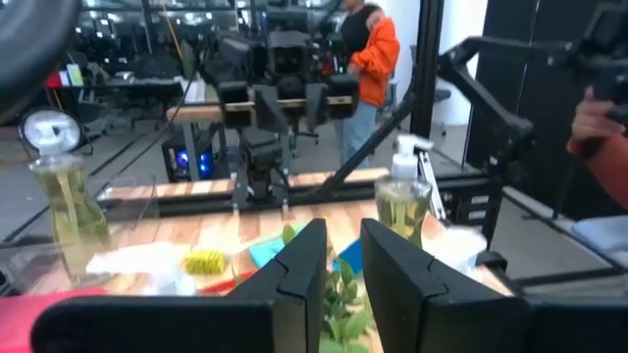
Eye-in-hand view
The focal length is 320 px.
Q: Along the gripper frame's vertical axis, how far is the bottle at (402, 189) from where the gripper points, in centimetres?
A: 7.3 down
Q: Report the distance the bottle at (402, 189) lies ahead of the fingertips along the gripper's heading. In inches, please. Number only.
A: 8.9
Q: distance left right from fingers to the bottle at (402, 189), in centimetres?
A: 8.3 to the right
